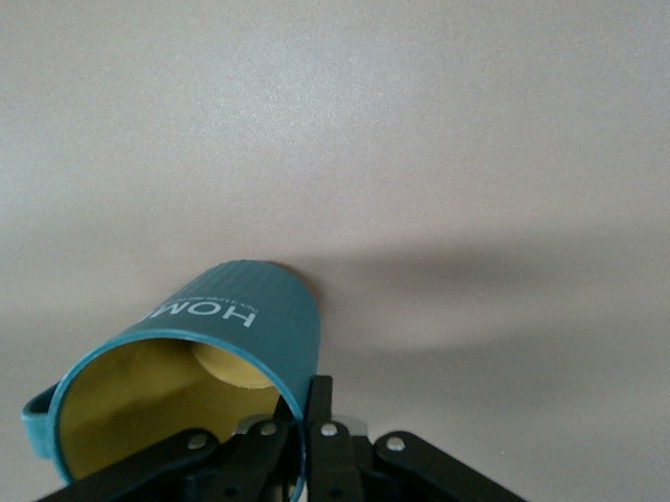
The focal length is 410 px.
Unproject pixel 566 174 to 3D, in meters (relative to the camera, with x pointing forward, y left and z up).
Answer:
(0.198, -0.113, 0.039)

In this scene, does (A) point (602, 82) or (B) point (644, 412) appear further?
(B) point (644, 412)

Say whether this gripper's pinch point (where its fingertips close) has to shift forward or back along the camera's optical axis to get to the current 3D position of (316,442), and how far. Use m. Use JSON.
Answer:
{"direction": "back", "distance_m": 0.052}

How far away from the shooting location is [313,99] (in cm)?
20.4

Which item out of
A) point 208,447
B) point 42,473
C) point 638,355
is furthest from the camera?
point 42,473

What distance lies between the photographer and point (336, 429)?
11.8 cm

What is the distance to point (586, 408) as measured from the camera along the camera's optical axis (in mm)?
218

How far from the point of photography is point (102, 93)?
8.40 inches

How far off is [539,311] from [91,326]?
253mm

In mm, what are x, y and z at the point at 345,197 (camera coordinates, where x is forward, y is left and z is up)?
(211, -4, 29)

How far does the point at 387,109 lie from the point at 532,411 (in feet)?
0.59

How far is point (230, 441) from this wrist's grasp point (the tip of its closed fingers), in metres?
0.05

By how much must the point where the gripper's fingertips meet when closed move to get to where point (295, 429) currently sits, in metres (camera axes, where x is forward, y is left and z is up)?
(-0.034, 0.003, 0.003)

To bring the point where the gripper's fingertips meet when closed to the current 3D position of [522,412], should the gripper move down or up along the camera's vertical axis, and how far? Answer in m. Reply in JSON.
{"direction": "down", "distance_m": 0.028}

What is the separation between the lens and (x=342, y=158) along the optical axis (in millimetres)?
207

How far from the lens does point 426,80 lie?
19.7 cm

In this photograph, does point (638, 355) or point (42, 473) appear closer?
point (638, 355)

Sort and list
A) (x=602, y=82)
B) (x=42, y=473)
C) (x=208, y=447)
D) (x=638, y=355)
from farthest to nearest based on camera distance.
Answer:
(x=42, y=473) > (x=638, y=355) > (x=602, y=82) > (x=208, y=447)

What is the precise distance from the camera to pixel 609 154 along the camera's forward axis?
0.20 metres

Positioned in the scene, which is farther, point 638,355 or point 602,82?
point 638,355

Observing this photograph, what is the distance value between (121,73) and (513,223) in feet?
0.71

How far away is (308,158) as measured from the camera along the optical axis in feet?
0.69

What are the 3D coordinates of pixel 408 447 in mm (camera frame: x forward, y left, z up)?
(107, -19, -52)

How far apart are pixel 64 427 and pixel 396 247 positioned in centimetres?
15.7

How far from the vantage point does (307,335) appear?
177 mm

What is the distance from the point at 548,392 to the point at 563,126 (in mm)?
140

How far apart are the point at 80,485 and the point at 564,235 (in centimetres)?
21.6
